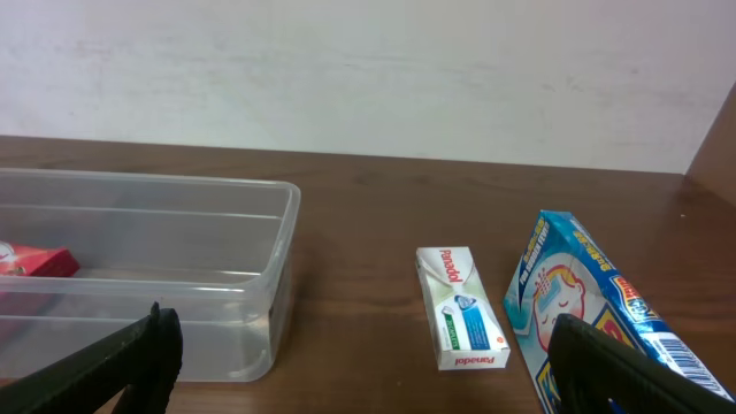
sideways and up-down TCP shift to the white Panadol box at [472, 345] (cm):
right 7.7, then down 13.4
the container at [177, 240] left/right of gripper:
left
the container approach depth from the jaw tips (cm):
22.1
